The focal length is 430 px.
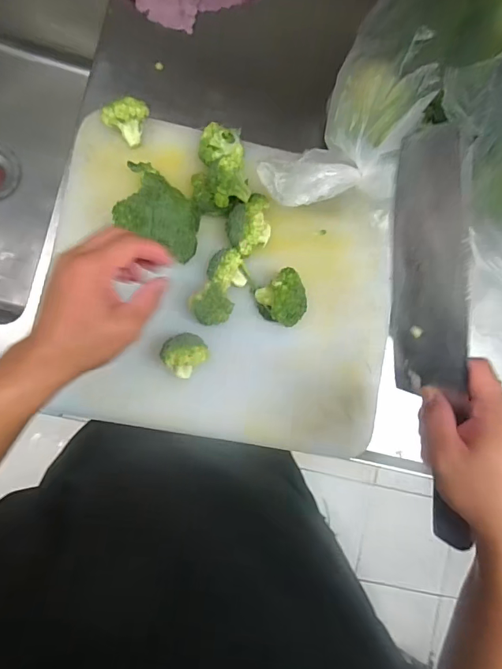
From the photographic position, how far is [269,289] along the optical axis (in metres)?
0.486

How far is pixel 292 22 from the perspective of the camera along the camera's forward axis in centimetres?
52.5

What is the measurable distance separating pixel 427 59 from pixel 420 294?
20.0cm

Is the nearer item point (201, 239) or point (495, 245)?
point (495, 245)

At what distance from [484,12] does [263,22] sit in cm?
26.2

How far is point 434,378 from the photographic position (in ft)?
1.140

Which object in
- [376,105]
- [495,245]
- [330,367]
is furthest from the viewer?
[330,367]

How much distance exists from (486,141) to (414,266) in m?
0.186

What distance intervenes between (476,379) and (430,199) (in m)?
0.134

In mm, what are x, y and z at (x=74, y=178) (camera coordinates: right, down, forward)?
(-194, -172, 478)

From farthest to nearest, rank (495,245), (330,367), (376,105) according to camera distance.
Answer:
(330,367)
(495,245)
(376,105)

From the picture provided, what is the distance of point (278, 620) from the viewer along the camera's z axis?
257 millimetres

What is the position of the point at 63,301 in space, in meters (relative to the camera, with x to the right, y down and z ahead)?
(-0.135, -0.023, 0.313)

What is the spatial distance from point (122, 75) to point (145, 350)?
1.083 feet

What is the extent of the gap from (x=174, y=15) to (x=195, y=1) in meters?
0.031

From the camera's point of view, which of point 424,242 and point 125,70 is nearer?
point 424,242

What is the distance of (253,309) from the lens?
49.8 cm

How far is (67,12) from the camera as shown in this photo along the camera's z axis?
3.139 ft

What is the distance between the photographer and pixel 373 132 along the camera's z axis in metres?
0.379

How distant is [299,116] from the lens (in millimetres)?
512

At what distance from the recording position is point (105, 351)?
33.3 cm

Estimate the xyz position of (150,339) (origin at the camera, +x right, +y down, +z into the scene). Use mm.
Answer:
(-109, 6, 470)

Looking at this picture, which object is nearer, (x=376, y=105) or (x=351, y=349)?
(x=376, y=105)
